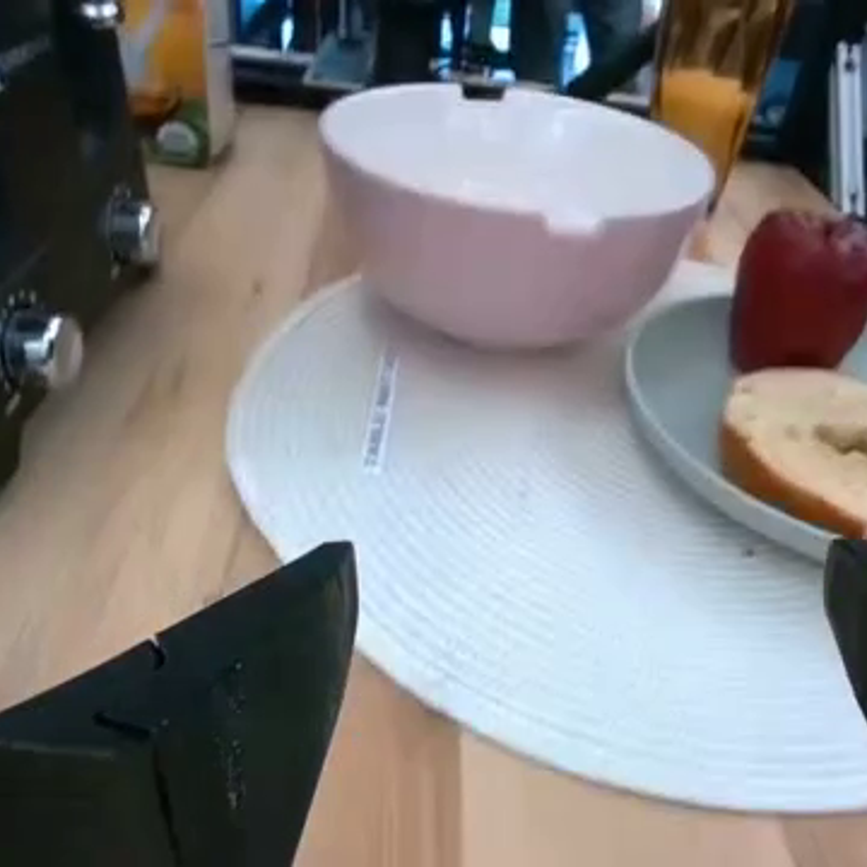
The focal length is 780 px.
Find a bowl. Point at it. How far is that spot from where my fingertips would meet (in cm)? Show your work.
Where the fingertips would meet: at (595, 578), depth ≈ 11.0 cm
Bowl: at (598, 184), depth ≈ 43.0 cm
Forward = object depth − fingertip depth = 43.0 − 11.0 = 32.0 cm
Right of the fingertips ≈ 3.2 cm
Down from the fingertips ≈ -16.1 cm
Straight-line distance = √(forward² + right² + down²) = √(32.0² + 3.2² + (-16.1)²) = 36.0 cm
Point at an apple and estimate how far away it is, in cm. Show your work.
Pixel: (812, 256)
Edge pixels: (798, 364), (817, 216)
Span in pixels = √((817 − 798)² + (364 − 216)²) = 149 px
Actual span ≈ 6.7 cm
Distance from the camera = focal length × actual span / span in pixels = 780 × 6.7 / 149 = 35.1 cm
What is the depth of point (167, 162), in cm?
52.5
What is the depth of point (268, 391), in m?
0.336
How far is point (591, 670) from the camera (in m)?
0.245
